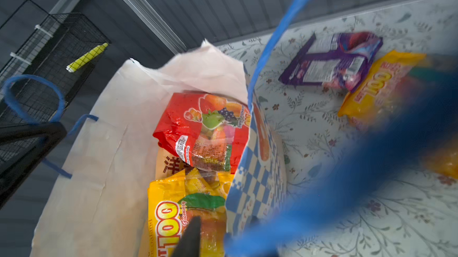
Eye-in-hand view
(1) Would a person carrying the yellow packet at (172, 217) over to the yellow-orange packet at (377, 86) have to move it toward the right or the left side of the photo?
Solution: right
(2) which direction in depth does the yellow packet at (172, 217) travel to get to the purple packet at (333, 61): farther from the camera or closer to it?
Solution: farther
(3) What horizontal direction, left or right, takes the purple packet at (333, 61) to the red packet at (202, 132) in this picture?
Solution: left
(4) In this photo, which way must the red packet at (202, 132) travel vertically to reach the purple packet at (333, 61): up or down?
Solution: up
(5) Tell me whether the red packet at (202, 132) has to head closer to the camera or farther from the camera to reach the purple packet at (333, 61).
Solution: farther
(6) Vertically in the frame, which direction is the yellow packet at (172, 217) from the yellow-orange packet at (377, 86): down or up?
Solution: down
